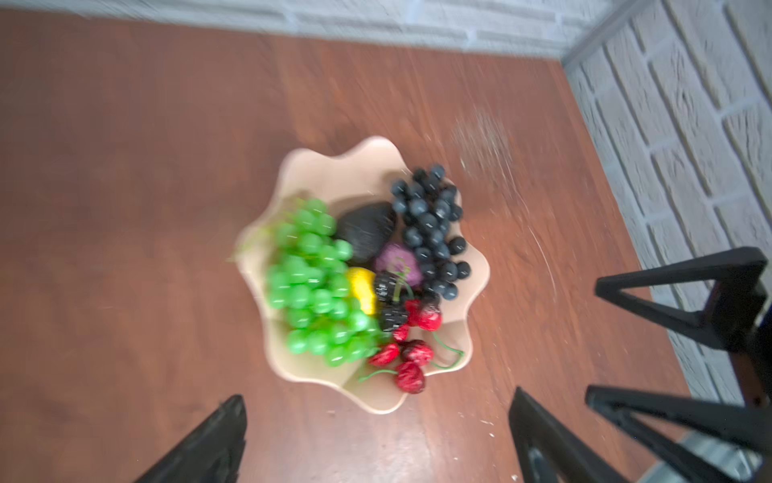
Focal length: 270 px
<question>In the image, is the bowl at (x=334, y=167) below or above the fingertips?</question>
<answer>Above.</answer>
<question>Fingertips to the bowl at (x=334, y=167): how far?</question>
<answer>~24.1 cm.</answer>
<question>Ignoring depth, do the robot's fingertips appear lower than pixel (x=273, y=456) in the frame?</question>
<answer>No.</answer>
